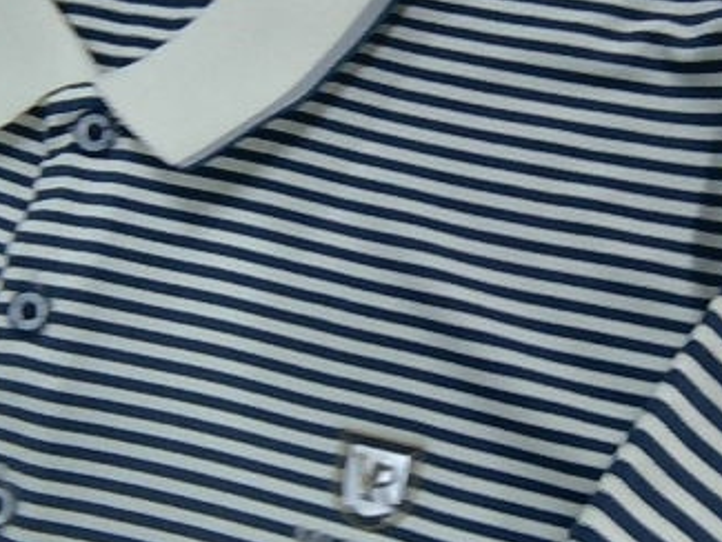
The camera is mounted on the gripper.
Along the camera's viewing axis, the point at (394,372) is 9.5 in out.
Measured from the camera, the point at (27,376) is 10.5 in away.
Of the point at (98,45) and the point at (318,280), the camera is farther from the point at (98,45).
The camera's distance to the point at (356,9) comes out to 10.4 in.
